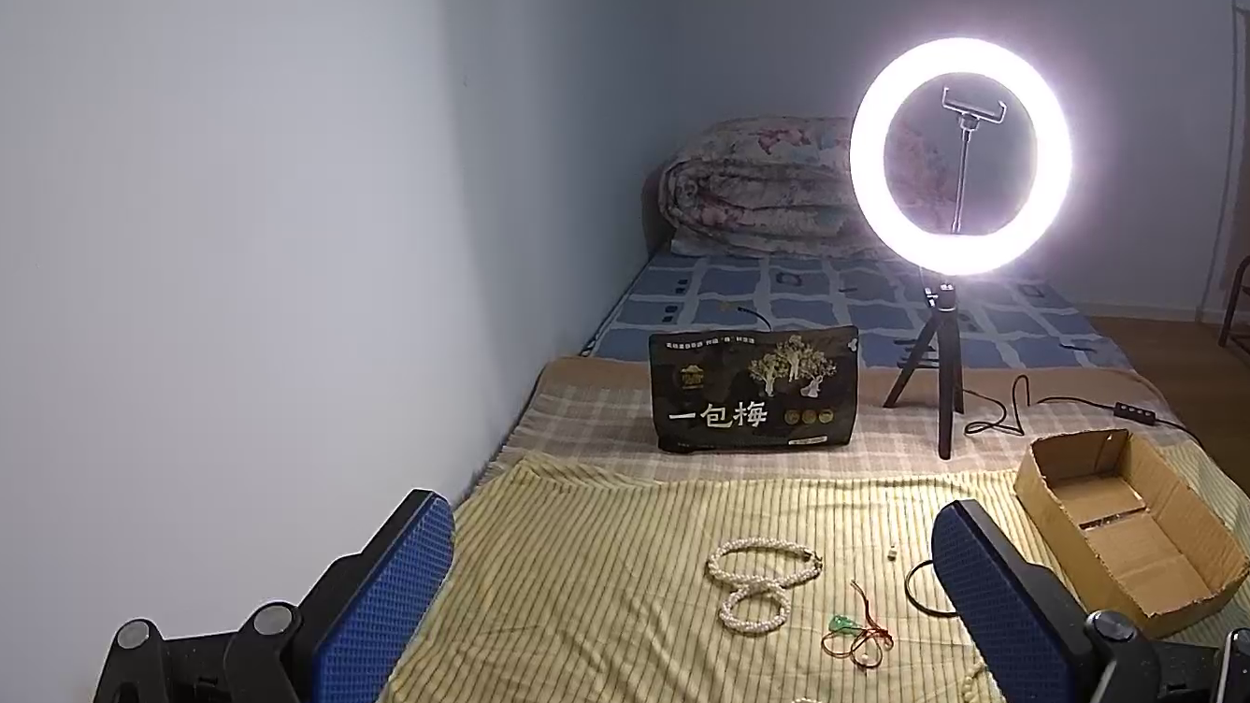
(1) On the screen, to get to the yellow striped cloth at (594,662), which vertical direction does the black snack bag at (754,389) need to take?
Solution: Down.
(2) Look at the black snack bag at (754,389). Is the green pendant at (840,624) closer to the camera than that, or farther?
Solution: Closer.
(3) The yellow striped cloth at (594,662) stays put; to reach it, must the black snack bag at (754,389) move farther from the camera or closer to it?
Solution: Closer.
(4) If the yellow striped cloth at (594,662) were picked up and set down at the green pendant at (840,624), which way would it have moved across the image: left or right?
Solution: Right.
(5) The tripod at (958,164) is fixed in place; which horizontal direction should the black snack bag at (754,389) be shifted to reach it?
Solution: Right.
